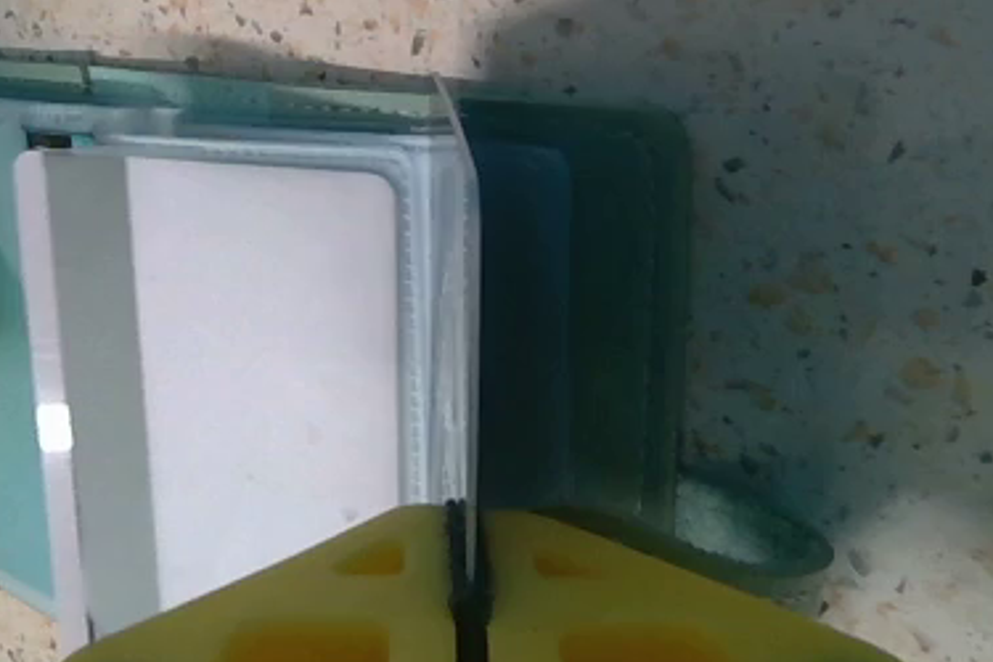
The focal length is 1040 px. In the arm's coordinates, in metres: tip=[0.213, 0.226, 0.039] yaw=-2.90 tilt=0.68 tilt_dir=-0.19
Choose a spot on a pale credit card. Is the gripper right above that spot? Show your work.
Pale credit card: pixel (229, 356)
Spot straight below the gripper: (632, 438)
Offset right in the picture ≈ -0.057 m
Offset up in the picture ≈ 0.001 m
Picture right, in the arm's axes = (cos(yaw), sin(yaw)) = (cos(-2.90), sin(-2.90)) = (-0.971, -0.239)
Picture up, in the arm's axes = (-sin(yaw), cos(yaw)) = (0.239, -0.971)
Move = offset right × picture right + offset up × picture up = -0.057 × (-0.971, -0.239) + 0.001 × (0.239, -0.971) = (0.056, 0.013) m
New position = tip + move = (0.213, 0.226) + (0.056, 0.013) = (0.269, 0.239) m
Length of the move = √(0.056² + 0.013²) = 0.057 m
Lined up (within 0.02 m)? 0.057 ≥ 0.02, so no
